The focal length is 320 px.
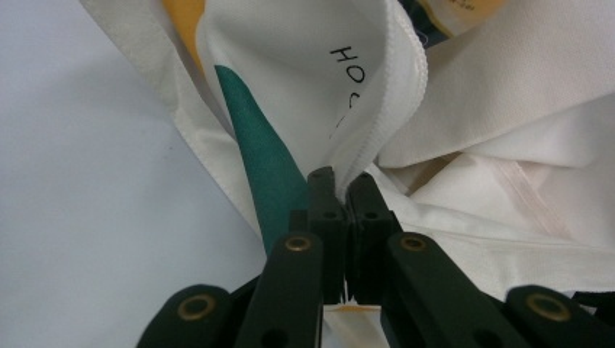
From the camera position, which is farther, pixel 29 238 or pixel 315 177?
pixel 29 238

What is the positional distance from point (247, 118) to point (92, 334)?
0.425 ft

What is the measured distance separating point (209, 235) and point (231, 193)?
0.027 m

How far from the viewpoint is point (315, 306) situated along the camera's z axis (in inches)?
2.16

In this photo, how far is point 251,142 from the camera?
153 millimetres

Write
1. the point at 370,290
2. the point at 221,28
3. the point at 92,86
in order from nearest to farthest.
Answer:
the point at 370,290
the point at 221,28
the point at 92,86

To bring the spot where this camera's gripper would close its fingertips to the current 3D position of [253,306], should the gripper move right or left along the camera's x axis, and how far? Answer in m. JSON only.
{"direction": "left", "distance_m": 0.019}

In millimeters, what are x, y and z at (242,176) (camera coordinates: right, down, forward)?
(-38, 1, 187)

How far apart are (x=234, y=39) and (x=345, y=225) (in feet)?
0.355

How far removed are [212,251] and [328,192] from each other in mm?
112

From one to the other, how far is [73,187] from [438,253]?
17.4 cm

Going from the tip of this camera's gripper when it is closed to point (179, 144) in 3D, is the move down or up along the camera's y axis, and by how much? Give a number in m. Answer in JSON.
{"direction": "up", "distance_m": 0.025}

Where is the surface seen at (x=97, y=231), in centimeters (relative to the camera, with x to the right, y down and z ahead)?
(-10.7, 2.9, 16.0)

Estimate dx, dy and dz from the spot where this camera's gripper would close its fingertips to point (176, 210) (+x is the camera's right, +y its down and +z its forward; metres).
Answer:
(-0.083, 0.013, 0.062)

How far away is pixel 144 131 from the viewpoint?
0.176 meters

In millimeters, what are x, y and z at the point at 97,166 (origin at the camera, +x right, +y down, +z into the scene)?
(-111, -4, 165)

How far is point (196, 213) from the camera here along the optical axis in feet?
0.588

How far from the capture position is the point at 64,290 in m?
0.150

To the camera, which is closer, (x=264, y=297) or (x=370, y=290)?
(x=264, y=297)

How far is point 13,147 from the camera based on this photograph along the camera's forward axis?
0.502 ft

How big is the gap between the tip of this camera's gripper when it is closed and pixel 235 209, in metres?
0.092

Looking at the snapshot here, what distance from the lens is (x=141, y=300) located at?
16.2cm

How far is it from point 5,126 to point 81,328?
0.345 ft

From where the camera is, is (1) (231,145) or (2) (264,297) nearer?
(2) (264,297)

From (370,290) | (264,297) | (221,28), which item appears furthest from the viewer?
(221,28)

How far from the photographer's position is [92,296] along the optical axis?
6.07 inches

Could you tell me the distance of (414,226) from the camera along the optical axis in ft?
0.638
